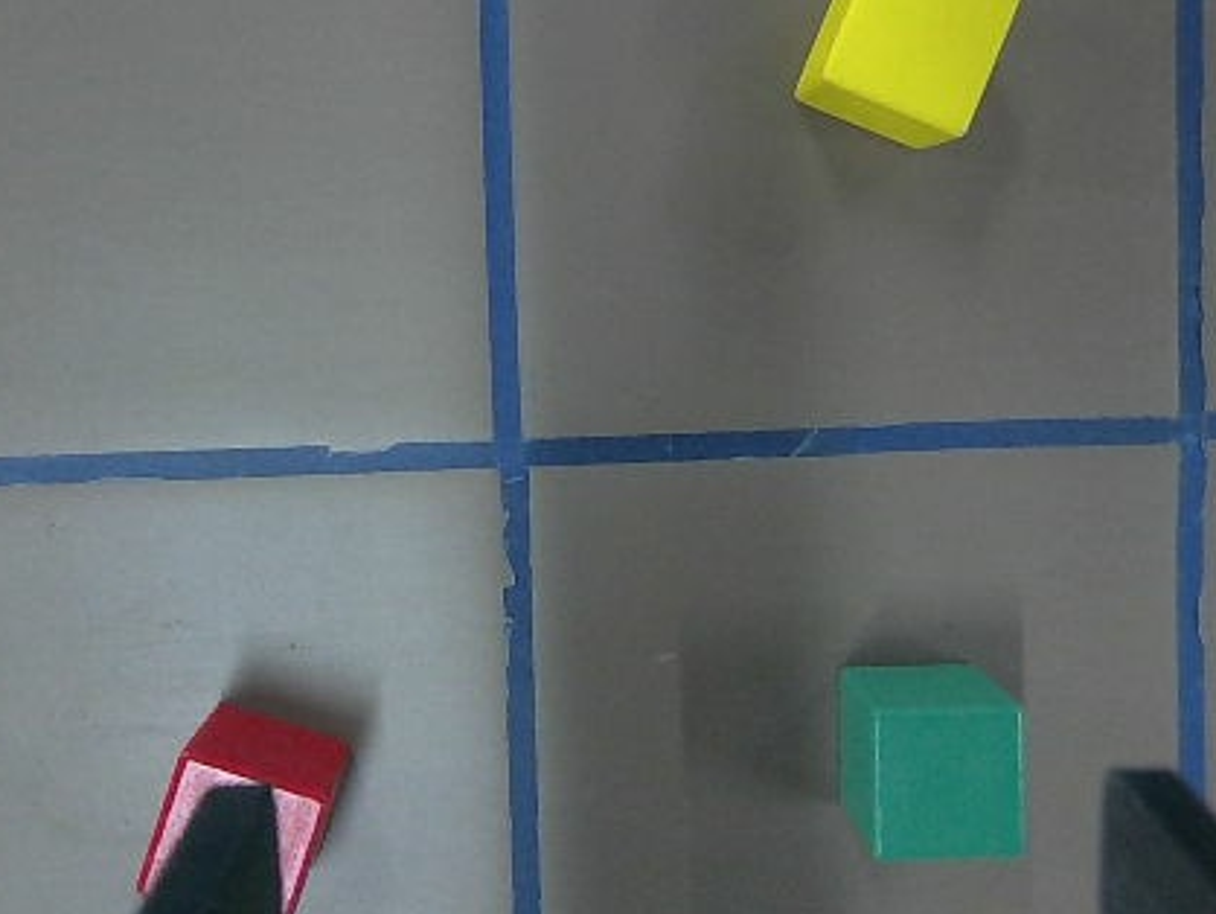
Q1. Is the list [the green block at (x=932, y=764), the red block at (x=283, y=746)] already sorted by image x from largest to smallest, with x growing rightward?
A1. yes

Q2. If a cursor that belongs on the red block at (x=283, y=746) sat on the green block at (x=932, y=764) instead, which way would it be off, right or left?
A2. right

